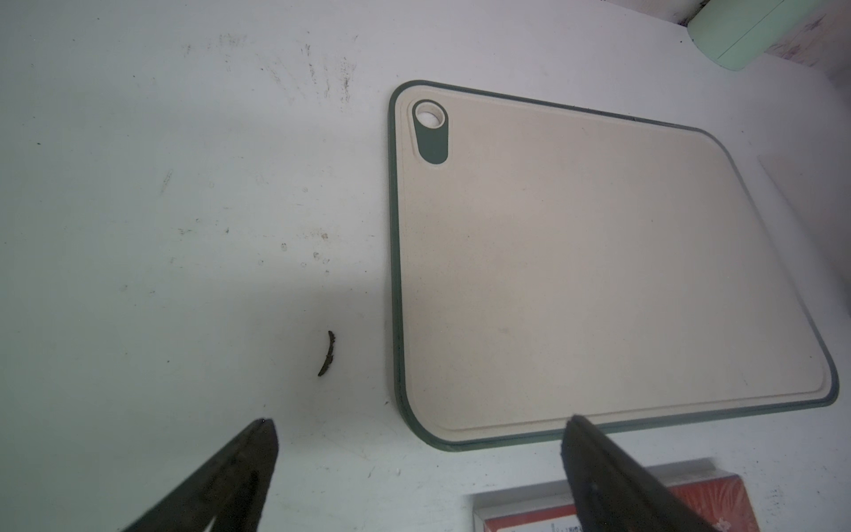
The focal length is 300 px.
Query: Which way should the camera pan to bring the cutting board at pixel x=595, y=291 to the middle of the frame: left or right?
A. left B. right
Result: B
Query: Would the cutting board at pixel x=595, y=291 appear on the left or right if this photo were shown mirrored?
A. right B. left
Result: B
